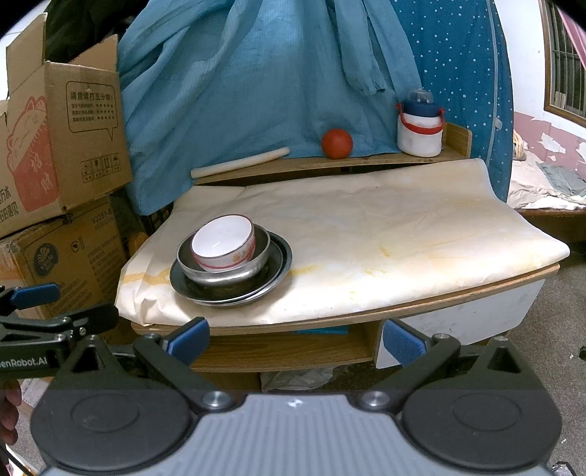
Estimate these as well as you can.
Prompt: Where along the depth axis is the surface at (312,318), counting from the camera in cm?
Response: 29.6

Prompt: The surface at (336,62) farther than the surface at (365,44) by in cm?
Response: 7.8

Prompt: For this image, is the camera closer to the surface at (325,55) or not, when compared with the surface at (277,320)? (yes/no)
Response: No

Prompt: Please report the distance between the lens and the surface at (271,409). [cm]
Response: 5.0

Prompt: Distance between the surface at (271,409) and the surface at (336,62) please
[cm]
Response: 61.9

